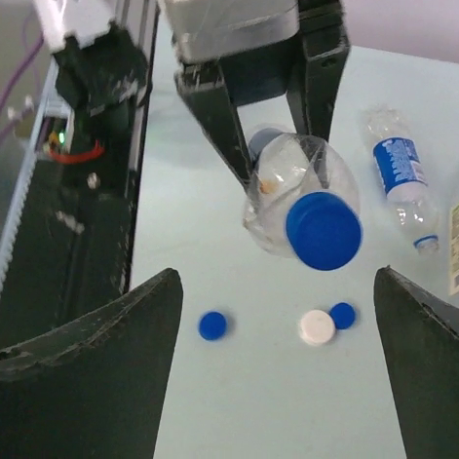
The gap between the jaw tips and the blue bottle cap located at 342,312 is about fourteen inches.
